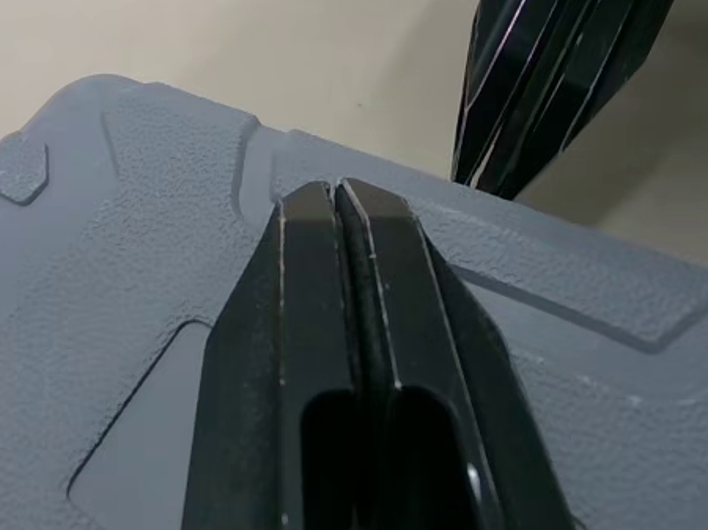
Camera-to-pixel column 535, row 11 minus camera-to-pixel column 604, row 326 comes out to 3.4 cm.
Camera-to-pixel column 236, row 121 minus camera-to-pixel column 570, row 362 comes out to 2.4 cm.
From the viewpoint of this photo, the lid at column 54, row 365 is 9.1 cm away.
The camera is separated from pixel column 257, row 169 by 11.0 cm.
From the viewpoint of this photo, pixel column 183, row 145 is 11.1 cm away.
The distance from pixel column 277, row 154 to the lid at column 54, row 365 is 5.1 cm.
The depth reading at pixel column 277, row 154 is 11.1 cm.
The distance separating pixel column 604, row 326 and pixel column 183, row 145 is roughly 7.6 cm.
